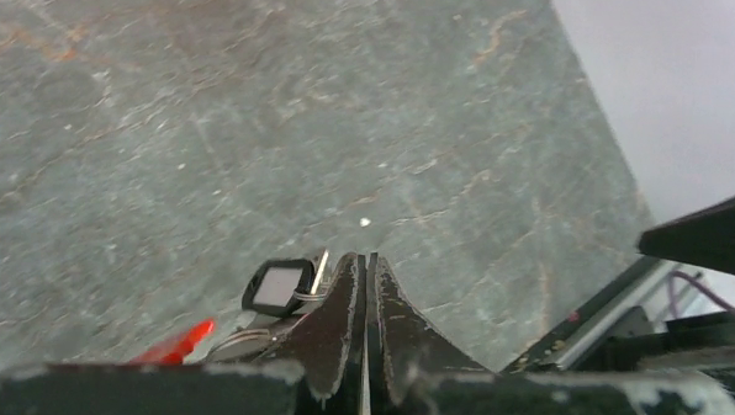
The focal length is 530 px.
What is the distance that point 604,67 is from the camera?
0.732 m

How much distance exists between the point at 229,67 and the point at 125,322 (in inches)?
7.22

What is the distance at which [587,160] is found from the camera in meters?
0.632

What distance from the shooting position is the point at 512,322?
0.455m

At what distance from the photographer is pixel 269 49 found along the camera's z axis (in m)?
0.392

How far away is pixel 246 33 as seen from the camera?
0.384m

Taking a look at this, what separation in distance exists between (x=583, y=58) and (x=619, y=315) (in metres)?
0.382

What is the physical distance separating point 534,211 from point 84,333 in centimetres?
41.1

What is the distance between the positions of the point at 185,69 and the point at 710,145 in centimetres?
63.9

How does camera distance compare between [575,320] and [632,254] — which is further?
[632,254]

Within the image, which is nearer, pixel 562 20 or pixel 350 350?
pixel 350 350

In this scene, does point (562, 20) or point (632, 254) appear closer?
point (632, 254)

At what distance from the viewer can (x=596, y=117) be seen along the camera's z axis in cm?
68.7

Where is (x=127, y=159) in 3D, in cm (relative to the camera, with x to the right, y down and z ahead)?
(-13.6, -2.7, 30.3)

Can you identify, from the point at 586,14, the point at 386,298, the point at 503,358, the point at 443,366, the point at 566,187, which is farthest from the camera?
the point at 586,14

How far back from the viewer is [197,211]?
1.044 ft

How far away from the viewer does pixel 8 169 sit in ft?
0.871

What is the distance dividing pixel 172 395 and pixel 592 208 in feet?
2.067

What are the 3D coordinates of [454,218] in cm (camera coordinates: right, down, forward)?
(7.4, 0.9, 45.4)

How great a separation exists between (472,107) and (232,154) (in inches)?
10.64

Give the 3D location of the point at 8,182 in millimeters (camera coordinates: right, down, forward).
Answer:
(-178, -12, 264)

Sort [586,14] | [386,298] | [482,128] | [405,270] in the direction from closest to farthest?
1. [386,298]
2. [405,270]
3. [482,128]
4. [586,14]

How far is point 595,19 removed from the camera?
72.8 cm
